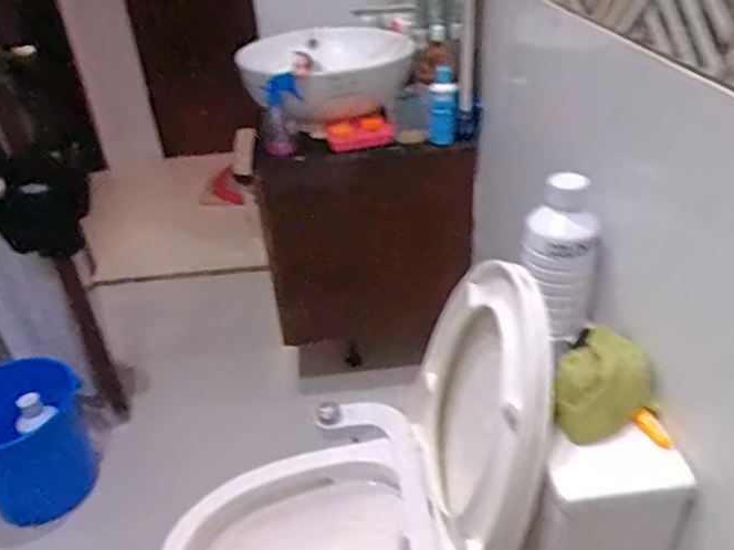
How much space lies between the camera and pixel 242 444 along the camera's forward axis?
1947mm

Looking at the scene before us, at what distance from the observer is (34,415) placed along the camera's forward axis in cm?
162.6

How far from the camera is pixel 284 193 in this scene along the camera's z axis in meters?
1.45

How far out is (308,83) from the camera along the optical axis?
127.3cm

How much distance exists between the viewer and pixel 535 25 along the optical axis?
114.0cm

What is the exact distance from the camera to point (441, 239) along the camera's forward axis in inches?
63.22

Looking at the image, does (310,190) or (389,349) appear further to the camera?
(389,349)

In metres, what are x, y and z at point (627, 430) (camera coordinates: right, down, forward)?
(0.304, 0.181, 0.713)

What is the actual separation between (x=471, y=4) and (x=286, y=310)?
0.95 m

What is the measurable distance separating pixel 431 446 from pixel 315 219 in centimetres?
70.0

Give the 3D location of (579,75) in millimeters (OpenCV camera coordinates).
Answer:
(412, -386, 1183)

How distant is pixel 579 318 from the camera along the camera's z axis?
33.36 inches

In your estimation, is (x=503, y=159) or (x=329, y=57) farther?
(x=329, y=57)

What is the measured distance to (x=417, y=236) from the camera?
1.60m

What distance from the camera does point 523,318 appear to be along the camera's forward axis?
697 millimetres

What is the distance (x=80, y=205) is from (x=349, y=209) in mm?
640

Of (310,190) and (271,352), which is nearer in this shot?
(310,190)

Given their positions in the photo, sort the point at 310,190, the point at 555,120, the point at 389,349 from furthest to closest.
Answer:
1. the point at 389,349
2. the point at 310,190
3. the point at 555,120

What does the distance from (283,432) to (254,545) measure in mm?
879

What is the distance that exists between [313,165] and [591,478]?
37.73 inches

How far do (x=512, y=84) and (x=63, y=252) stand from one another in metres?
1.13

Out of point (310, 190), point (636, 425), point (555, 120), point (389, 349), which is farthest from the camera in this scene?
point (389, 349)

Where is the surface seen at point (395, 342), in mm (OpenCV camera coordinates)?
(84, 201, 1821)
